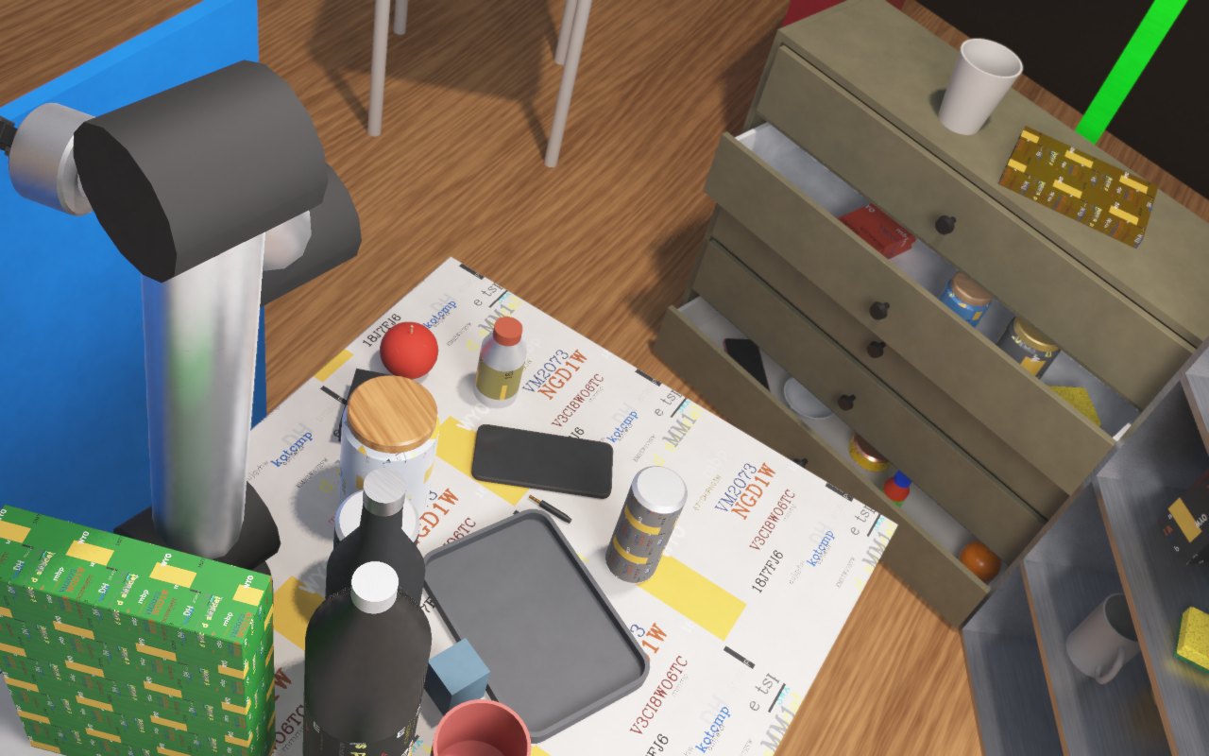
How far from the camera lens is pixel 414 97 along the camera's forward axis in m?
2.636

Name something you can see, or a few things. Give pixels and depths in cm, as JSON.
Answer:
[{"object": "phone", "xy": [543, 461], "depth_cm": 125.2}, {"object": "tray", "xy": [536, 622], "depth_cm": 113.5}]

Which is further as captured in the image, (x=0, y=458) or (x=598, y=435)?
(x=0, y=458)

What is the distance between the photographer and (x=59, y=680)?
0.867 metres

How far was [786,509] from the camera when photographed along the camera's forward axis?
4.216ft

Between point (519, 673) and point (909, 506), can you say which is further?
point (909, 506)

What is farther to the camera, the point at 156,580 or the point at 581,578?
the point at 581,578

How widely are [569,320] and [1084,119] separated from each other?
969 mm

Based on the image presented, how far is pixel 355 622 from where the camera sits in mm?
794

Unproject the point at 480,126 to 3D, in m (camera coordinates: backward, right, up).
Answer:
(-2.618, -0.273, 0.552)

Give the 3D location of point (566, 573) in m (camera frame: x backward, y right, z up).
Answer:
(-1.176, -0.038, -0.192)

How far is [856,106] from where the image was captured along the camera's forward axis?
68.98 inches

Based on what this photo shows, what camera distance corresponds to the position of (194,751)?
91.8 cm

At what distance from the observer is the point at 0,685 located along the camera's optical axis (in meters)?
1.001

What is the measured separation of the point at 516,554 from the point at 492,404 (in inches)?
7.34

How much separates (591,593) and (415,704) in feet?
1.047

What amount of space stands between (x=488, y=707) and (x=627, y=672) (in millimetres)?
171

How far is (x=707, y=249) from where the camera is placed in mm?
2122
